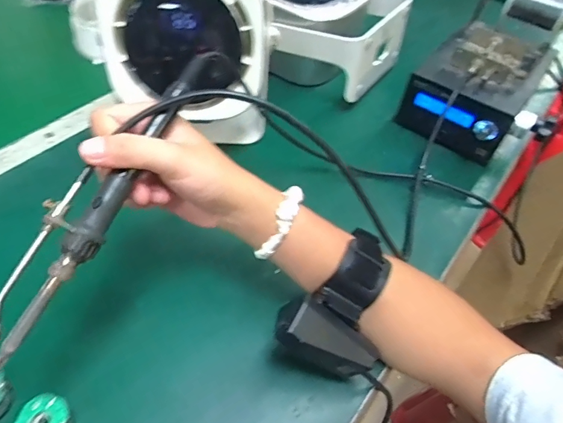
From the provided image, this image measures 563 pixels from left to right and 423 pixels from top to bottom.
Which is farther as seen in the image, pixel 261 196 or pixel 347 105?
pixel 347 105

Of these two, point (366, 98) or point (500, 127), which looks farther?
point (366, 98)

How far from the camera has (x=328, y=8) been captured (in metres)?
0.490

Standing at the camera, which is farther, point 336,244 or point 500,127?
point 500,127

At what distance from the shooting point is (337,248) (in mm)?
302

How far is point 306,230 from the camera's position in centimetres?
30.5

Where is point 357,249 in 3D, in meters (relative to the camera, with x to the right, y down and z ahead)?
(0.054, 0.027, 0.300)

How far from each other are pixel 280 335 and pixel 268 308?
2.50 inches

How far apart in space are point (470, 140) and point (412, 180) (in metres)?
0.092

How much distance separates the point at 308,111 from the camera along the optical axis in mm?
552

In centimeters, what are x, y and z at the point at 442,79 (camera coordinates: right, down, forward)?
(17.8, -14.6, 46.5)

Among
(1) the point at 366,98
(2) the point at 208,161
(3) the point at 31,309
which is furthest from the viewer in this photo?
(1) the point at 366,98

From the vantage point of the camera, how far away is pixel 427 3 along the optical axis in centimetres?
90.5

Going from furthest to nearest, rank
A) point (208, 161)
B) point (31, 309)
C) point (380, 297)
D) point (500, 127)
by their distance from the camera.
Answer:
point (500, 127) > point (380, 297) > point (208, 161) > point (31, 309)

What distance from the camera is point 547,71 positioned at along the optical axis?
1.971 ft

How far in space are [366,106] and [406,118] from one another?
0.198ft

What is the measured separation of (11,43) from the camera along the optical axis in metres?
0.923

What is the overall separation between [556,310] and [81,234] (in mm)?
418

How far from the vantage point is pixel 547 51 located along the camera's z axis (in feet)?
1.728

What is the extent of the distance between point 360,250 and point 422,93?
0.263 m

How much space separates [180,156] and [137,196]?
0.125ft

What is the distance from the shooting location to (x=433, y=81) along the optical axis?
461 mm

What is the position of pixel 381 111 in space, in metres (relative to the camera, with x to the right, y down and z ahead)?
(0.131, -0.131, 0.553)
